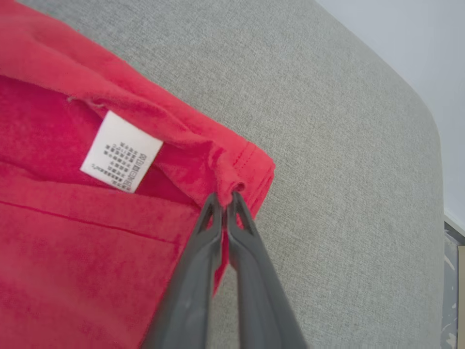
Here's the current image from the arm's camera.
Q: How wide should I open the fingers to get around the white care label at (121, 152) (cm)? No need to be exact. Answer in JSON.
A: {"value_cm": 3}
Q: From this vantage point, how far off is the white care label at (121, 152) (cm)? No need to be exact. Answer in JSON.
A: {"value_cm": 11}
